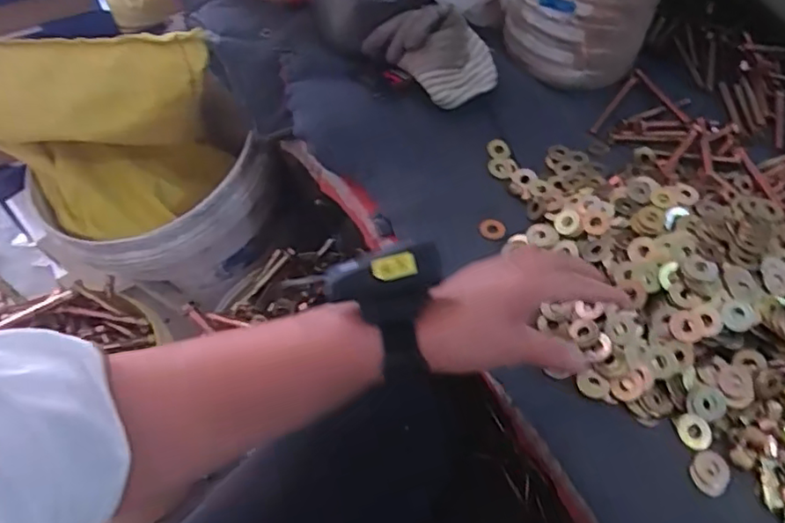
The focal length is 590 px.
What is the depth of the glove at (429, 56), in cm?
64.4
